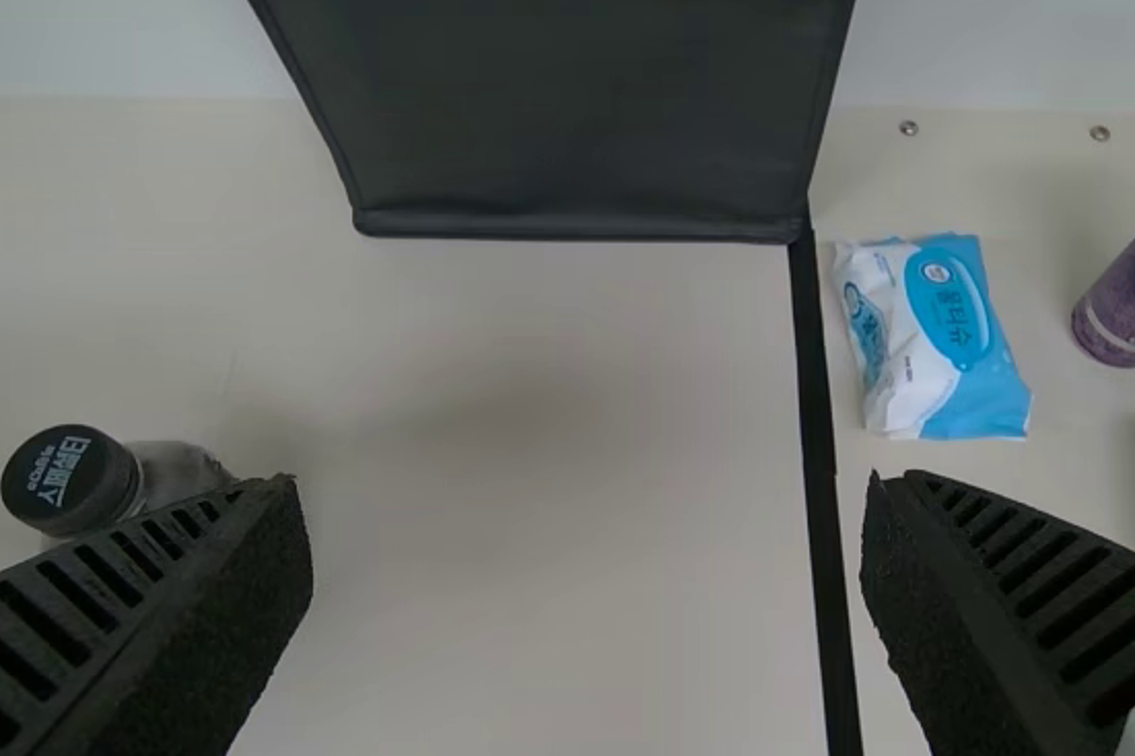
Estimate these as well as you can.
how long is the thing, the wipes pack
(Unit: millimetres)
117 millimetres
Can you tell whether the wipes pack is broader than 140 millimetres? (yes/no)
No
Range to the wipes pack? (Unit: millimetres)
440 millimetres
